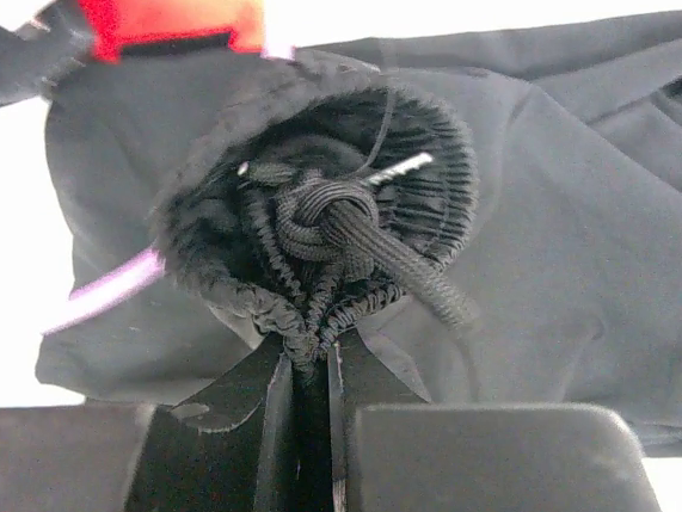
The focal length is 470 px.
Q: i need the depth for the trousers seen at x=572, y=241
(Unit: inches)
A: 11.7 inches.
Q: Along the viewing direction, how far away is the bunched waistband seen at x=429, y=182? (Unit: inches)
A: 5.5 inches.
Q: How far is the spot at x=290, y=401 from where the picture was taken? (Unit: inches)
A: 3.1 inches.
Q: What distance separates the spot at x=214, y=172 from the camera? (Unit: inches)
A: 4.9 inches.
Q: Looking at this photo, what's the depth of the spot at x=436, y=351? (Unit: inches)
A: 11.8 inches.
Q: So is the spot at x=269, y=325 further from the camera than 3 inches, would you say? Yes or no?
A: Yes.
